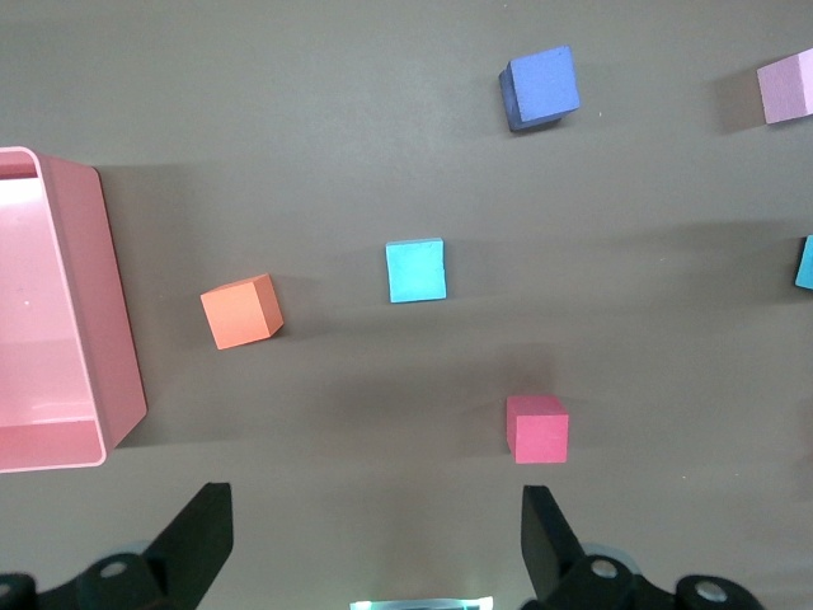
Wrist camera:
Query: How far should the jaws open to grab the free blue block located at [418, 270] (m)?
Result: Maybe 0.059 m.
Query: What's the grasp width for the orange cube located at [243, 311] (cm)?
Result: Approximately 7.9 cm.
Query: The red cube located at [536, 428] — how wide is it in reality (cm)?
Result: Something like 7.0 cm.
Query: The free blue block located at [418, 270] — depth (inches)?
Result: That's 20.1 in.
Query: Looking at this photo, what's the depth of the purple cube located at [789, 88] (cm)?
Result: Maybe 49.8 cm.
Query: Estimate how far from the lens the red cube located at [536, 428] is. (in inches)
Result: Approximately 21.6 in.
